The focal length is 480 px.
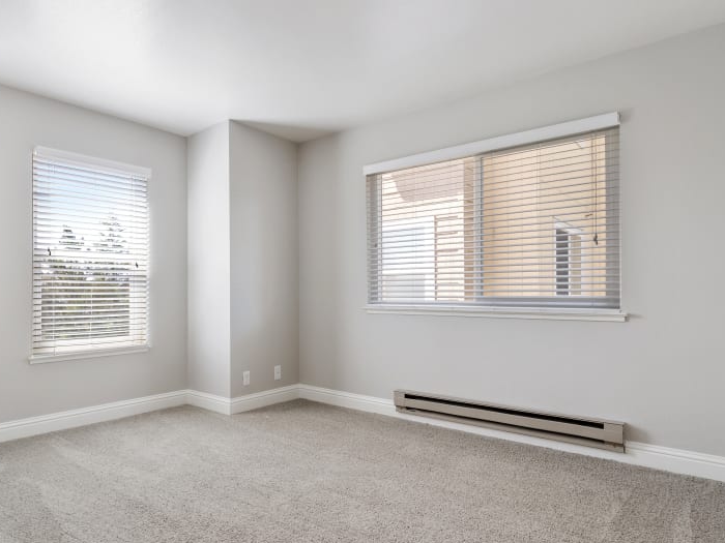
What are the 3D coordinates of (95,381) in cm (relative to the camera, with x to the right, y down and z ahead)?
(-221, 91, 369)

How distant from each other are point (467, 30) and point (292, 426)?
2.98 meters

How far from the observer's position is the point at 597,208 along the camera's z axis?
3371 mm

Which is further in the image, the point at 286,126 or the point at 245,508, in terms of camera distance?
the point at 286,126

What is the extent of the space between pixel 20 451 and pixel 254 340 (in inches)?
78.2

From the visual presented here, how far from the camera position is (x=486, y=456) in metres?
3.22

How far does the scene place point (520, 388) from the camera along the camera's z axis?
3.59 m

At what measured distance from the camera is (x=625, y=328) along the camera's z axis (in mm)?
3229

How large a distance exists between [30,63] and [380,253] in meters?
2.97

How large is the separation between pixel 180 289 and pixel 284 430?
1.74m

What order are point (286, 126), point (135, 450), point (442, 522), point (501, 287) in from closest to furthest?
point (442, 522), point (135, 450), point (501, 287), point (286, 126)

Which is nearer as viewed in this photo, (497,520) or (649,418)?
(497,520)

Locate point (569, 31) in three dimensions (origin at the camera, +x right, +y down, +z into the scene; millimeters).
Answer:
(1168, -1381, 3023)

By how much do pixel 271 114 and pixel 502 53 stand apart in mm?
1856

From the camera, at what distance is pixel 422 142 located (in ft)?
13.6

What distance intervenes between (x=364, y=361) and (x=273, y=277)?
3.82ft

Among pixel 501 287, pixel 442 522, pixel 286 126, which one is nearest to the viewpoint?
pixel 442 522

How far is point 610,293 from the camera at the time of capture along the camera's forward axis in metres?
3.31

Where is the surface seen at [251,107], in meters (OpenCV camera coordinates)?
(-0.93, -1.34, 3.91)

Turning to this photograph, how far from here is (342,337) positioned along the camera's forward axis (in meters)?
4.50

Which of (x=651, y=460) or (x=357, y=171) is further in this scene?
(x=357, y=171)

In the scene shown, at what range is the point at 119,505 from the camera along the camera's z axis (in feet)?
7.38

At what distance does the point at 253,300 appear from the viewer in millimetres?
4323
